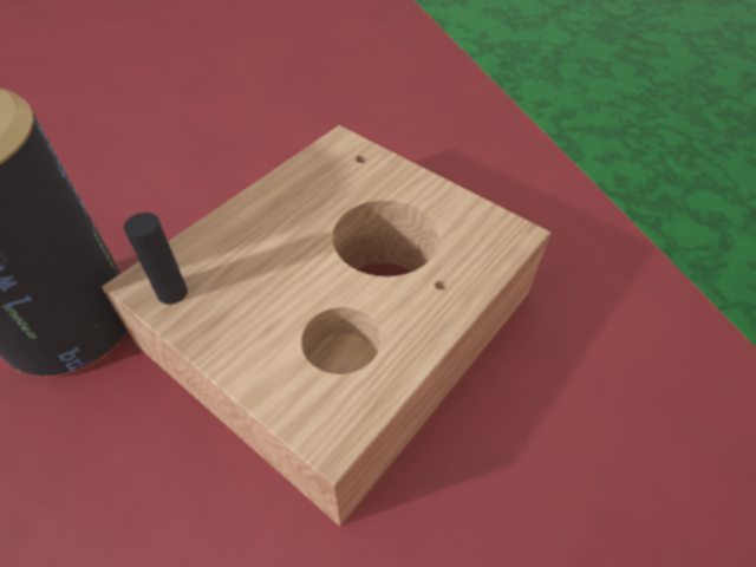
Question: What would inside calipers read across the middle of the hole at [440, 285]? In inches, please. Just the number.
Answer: 0.2

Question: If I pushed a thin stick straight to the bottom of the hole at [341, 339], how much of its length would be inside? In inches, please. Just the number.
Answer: 0.8

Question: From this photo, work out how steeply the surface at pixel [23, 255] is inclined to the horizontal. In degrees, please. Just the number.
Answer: 90

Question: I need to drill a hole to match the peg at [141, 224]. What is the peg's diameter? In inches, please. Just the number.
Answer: 0.5

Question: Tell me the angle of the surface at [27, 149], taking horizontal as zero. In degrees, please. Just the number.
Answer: 89

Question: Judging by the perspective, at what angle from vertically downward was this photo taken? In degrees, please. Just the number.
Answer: 39

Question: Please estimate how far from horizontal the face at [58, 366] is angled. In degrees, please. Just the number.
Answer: 90

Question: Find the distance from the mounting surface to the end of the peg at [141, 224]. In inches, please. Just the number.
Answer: 1.7

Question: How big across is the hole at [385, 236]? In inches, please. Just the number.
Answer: 2.0

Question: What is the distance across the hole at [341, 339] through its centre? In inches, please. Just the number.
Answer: 1.3

